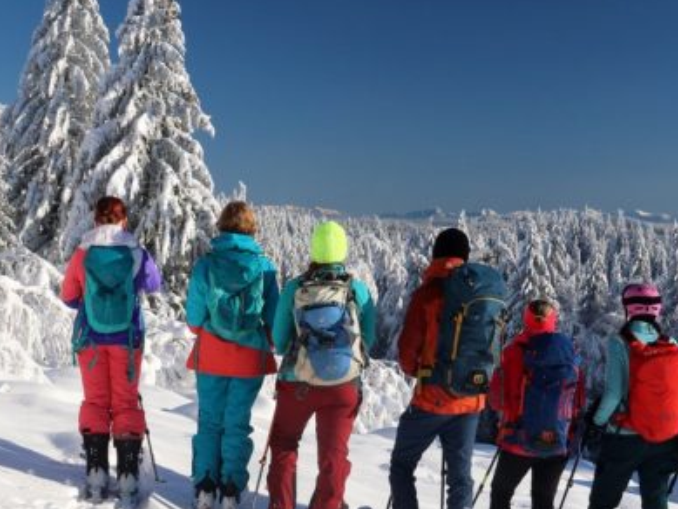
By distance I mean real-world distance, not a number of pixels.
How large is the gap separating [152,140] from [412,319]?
15942mm

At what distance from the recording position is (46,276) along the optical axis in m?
14.3

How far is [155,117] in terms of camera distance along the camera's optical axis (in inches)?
749

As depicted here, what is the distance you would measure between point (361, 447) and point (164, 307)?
10.1m

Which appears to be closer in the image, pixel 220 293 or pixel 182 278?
pixel 220 293

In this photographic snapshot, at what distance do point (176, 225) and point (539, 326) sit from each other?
1560 cm

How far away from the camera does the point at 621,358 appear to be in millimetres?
4594

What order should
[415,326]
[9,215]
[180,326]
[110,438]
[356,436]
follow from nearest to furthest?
[415,326] → [110,438] → [356,436] → [180,326] → [9,215]

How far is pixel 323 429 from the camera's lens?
15.4 feet

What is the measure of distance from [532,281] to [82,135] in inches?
1032

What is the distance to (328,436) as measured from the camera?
4669 millimetres

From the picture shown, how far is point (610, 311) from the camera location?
166ft

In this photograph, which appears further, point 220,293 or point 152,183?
point 152,183

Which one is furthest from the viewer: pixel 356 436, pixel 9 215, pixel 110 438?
pixel 9 215

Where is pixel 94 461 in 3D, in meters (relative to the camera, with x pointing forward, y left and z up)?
(5.39, 1.66, -1.44)

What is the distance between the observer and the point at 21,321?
12.7 m

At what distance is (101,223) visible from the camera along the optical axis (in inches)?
211

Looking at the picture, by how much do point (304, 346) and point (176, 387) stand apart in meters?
10.7

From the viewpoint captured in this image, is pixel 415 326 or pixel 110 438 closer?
pixel 415 326

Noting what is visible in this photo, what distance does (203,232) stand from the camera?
20124mm

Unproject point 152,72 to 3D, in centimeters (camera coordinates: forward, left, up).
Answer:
(1910, 455, 457)

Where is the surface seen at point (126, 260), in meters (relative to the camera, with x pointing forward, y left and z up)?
(5.31, 1.43, -0.04)

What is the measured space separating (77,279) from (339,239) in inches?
74.7
